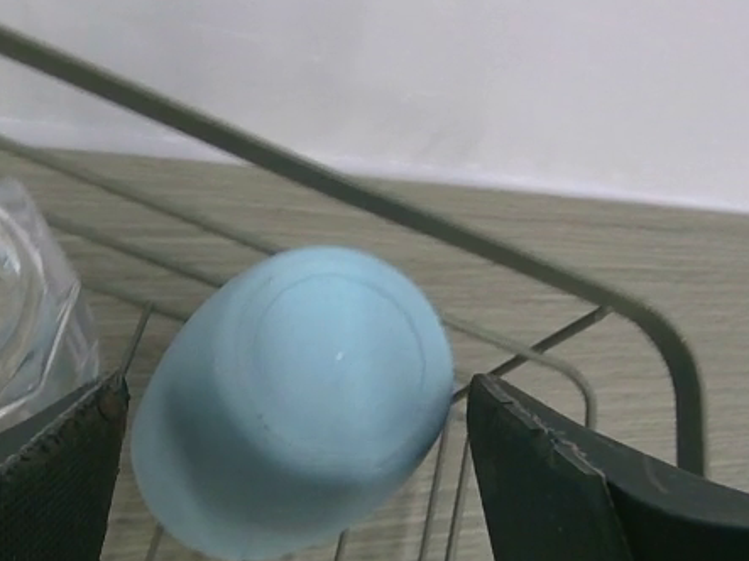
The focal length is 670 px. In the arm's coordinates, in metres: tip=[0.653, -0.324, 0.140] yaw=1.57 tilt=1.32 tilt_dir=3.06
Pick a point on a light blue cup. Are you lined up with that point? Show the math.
Light blue cup: at (293, 406)
Where the gripper would land, going straight down: (304, 390)
Gap right in the image ≈ -0.008 m
Gap up in the image ≈ -0.010 m
Image right, in the arm's axes = (cos(yaw), sin(yaw)) = (cos(1.57), sin(1.57)) = (0.001, 1.000)
Image up, in the arm's axes = (-sin(yaw), cos(yaw)) = (-1.000, 0.001)
Move = gap right × image right + gap up × image up = -0.008 × (0.001, 1.000) + (-0.010) × (-1.000, 0.001) = (0.010, -0.008) m
New position = tip + move = (0.653, -0.324) + (0.010, -0.008) = (0.663, -0.332) m
Distance to move = √(0.010² + (-0.008)²) = 0.013 m
Lined up (within 0.02 m)? 0.013 < 0.02, so yes
